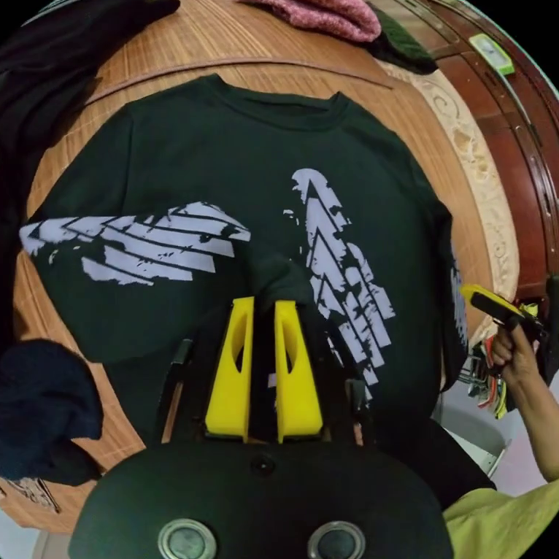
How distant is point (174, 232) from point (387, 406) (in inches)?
19.63

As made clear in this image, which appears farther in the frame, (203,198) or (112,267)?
(203,198)

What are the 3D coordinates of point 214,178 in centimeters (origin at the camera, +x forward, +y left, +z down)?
(24.7, 8.3, -13.6)

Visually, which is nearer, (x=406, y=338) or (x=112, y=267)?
(x=112, y=267)

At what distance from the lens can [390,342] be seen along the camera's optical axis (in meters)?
0.344

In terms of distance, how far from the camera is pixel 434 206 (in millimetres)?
378

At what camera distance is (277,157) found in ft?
0.904

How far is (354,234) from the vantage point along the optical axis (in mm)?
316

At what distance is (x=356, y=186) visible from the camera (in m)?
0.317

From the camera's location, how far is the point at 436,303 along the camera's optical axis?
0.388 m

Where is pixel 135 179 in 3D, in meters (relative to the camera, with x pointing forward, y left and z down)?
(0.211, 0.183, -0.137)

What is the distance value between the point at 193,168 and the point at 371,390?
469mm

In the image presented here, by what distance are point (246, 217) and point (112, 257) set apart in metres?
0.175

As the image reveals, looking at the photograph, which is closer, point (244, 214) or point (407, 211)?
point (244, 214)

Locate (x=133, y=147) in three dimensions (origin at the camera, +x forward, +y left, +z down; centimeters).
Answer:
(20.7, 19.4, -19.2)

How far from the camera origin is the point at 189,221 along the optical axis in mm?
233

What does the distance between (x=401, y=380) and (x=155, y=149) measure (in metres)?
0.592

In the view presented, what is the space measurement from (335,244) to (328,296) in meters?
0.079

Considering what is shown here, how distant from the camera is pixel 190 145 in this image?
236 mm

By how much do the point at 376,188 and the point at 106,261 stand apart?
42.5cm

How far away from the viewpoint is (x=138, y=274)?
206 mm
